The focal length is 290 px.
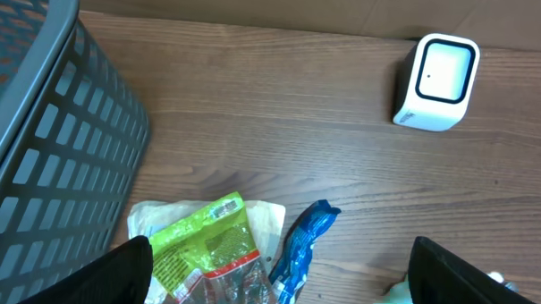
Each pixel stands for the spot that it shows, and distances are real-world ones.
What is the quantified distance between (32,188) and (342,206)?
370mm

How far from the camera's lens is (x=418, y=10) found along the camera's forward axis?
44.3 centimetres

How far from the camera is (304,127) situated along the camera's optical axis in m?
0.470

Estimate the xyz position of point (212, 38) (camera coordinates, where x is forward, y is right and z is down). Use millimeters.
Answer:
(506, -101, -197)

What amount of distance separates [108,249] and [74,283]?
1.373 feet

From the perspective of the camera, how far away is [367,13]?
1.521 feet

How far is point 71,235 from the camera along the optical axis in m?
0.298

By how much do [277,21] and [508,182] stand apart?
46.1cm

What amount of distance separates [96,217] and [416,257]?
36.0cm

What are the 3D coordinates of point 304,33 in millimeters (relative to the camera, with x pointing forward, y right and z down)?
(508, 60, -209)

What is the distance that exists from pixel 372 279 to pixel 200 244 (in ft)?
0.831

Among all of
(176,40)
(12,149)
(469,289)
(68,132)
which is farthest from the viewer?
(176,40)

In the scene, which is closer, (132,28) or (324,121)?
(324,121)

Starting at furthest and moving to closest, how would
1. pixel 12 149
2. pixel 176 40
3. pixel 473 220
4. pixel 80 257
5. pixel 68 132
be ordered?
pixel 176 40
pixel 473 220
pixel 80 257
pixel 68 132
pixel 12 149

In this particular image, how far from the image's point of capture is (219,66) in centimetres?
49.4

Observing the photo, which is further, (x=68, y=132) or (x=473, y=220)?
(x=473, y=220)

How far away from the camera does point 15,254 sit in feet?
0.754

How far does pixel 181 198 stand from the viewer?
44.7cm

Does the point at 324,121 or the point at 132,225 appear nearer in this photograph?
the point at 132,225

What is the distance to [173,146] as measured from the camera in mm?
465

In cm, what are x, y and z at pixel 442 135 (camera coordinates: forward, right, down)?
(46.6, 28.1, -2.7)

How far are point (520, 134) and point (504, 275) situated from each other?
0.227 m

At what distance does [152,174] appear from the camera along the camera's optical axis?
456mm
